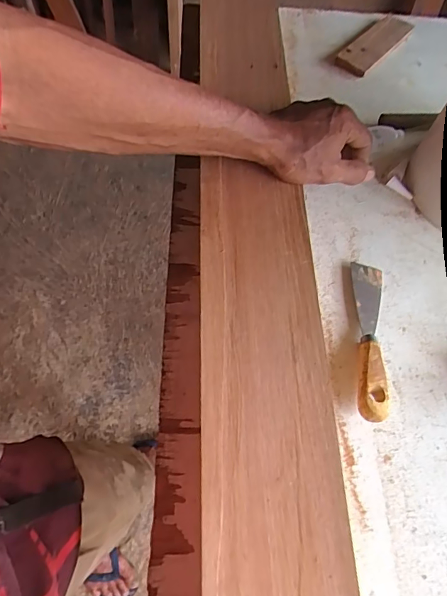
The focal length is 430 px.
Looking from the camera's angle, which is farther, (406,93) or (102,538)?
(406,93)

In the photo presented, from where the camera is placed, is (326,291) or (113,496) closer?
(326,291)

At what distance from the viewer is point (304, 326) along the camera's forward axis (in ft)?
1.21

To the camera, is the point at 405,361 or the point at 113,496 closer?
the point at 405,361

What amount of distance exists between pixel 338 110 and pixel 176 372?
30.1 cm

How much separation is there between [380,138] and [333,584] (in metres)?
0.49

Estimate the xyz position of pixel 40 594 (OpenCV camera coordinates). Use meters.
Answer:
(-0.180, 0.291, 0.423)

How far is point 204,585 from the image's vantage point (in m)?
0.28

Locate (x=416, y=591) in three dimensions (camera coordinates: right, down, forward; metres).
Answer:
(0.151, 0.229, 0.335)

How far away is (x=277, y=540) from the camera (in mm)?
294

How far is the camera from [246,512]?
30.3cm

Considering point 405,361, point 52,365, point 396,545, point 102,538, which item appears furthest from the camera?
point 52,365

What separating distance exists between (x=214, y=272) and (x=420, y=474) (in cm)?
25.1

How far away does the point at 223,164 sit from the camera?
447mm

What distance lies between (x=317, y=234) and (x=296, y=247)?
0.09m

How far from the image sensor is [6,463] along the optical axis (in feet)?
1.39

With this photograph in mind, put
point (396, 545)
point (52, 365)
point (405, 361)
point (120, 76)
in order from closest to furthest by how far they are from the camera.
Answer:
point (120, 76) < point (396, 545) < point (405, 361) < point (52, 365)

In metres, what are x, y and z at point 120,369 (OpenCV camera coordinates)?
(-0.305, 0.212, 1.281)

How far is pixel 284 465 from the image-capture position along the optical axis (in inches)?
12.49

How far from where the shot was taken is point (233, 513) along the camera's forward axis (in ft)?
0.99

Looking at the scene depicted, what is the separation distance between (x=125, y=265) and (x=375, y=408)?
46.79 inches

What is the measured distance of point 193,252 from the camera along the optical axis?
1.485 feet
